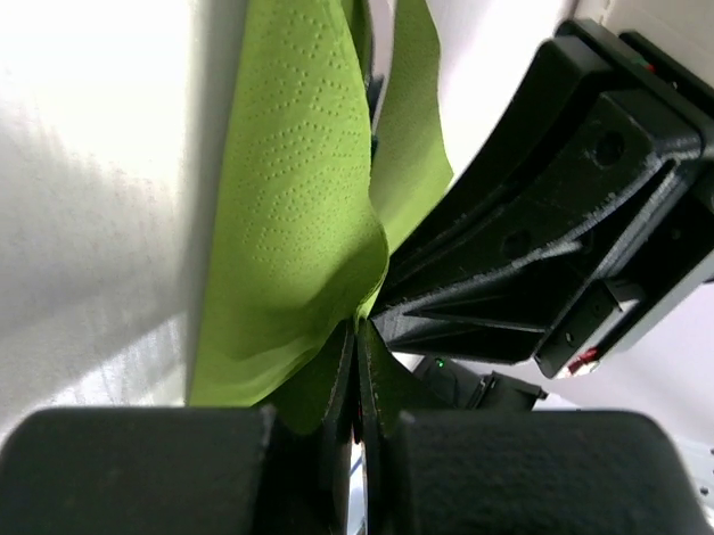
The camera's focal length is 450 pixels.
whats closer to the camera the spot at pixel column 183, row 197 or the spot at pixel column 622, row 310
Tell me briefly.

The spot at pixel column 183, row 197 is nearer the lens.

whats closer to the camera the spot at pixel column 117, row 59 or the spot at pixel column 658, row 388
Tell me briefly.

The spot at pixel column 117, row 59 is nearer the lens.

whats closer to the camera the spot at pixel column 331, row 261 or the spot at pixel column 88, row 273
Tell me briefly.

The spot at pixel column 88, row 273 is nearer the lens.

Give me the range from the camera to the spot at pixel column 175, row 212. [mm] Tell me briefly.

Its depth is about 99 millimetres.

If you measured straight from the spot at pixel column 88, row 273 to the spot at pixel column 658, row 388 with a ruler, what would you get? [mm] Tell me briefly.

Approximately 826 millimetres.

What's the 3D distance the spot at pixel column 175, row 212 to the spot at pixel column 183, row 197? [mm] Tell me briefly.

roughly 4 millimetres

Kindly provide the distance between the spot at pixel column 117, row 59 and the spot at pixel column 622, row 310. [mm] Tell me briefly.

141 millimetres

